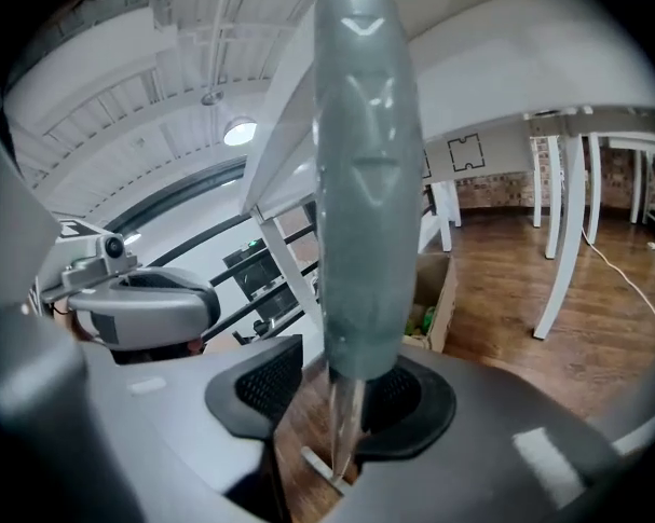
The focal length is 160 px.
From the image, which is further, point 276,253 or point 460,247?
point 460,247

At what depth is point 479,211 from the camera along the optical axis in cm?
119.7

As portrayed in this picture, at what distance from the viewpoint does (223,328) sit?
1.917ft

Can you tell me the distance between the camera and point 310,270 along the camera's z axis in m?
0.798

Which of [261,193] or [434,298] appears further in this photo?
[434,298]

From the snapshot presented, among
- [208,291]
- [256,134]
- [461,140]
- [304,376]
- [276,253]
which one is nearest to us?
[208,291]

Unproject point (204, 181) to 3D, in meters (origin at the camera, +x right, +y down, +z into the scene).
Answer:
(-0.467, -0.299, 0.496)

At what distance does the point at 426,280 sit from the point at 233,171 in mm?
943

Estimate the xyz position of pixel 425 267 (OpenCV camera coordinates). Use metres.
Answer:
(0.432, 0.030, 0.651)

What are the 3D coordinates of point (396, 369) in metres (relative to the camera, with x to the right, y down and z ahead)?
(0.030, 0.047, 0.060)

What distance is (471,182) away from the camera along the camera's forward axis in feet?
3.767

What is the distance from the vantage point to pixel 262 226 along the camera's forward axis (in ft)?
1.487

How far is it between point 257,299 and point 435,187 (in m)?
1.220

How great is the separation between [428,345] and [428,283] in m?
0.400

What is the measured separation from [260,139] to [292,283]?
1.501ft

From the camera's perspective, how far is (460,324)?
559mm

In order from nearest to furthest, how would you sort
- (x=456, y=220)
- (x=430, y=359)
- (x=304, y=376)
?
(x=430, y=359), (x=304, y=376), (x=456, y=220)

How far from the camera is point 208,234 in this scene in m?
0.526

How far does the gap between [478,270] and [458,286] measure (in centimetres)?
18.9

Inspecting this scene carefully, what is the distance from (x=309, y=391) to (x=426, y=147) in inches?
36.23

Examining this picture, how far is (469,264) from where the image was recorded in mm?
804

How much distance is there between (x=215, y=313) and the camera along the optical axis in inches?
3.09

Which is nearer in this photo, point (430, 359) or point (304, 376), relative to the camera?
point (430, 359)
